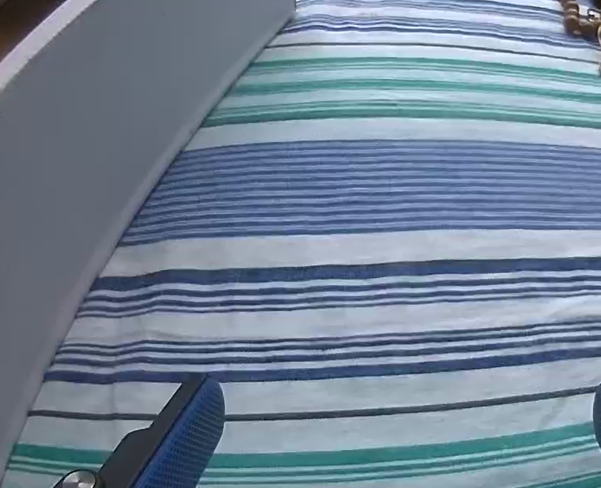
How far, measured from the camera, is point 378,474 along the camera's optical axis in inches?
6.01

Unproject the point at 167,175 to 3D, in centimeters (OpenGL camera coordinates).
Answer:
(-6.5, 3.2, -22.8)

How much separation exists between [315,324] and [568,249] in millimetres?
113

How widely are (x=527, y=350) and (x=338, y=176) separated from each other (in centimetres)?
11.1

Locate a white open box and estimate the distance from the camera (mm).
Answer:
(15, 103), 130 mm

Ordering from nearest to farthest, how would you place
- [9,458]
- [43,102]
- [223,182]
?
[43,102]
[9,458]
[223,182]

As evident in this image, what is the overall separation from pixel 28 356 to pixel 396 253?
0.512ft

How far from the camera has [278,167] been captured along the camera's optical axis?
22.4 centimetres

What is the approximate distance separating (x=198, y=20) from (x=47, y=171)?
0.323 ft

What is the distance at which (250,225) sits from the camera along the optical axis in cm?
20.8

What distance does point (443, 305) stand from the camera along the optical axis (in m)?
0.182

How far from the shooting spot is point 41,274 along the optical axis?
0.549ft

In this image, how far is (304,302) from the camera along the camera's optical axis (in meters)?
0.188

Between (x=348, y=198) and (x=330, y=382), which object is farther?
(x=348, y=198)

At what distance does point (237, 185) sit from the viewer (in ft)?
0.723

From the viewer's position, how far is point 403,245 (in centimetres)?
19.7

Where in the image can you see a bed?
[489,214]

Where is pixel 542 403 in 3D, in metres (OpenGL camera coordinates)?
(0.087, -0.060, -0.158)

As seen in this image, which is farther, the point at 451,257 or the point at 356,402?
the point at 451,257
